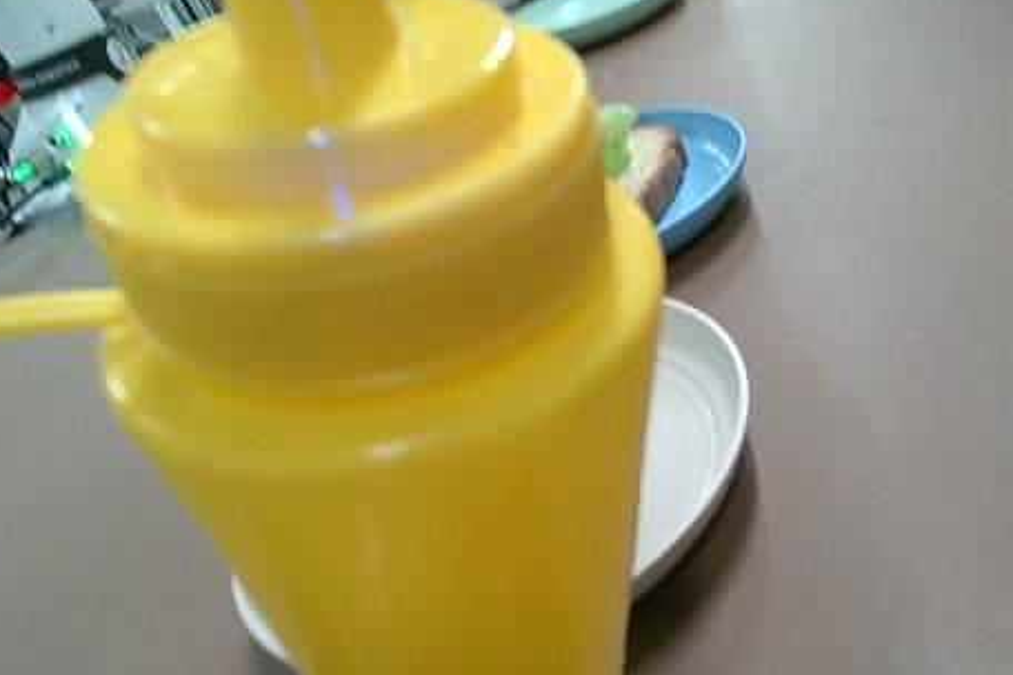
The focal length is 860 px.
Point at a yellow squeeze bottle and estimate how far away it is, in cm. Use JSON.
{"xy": [378, 356], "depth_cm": 6.1}
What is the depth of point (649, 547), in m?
0.265
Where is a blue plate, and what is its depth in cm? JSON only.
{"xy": [716, 143], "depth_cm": 49.6}
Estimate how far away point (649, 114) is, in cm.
54.2
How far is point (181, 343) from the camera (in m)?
0.061
